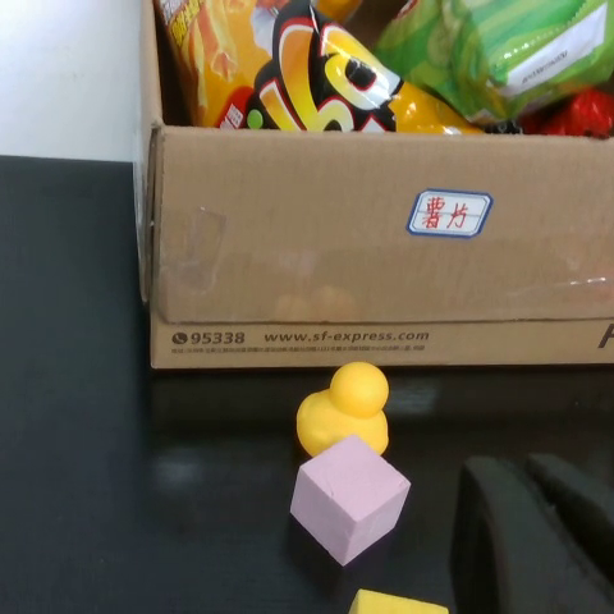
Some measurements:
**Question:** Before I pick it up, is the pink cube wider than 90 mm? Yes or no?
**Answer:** No

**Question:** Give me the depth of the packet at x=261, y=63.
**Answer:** Around 385 mm

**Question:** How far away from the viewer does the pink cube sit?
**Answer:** Around 354 mm

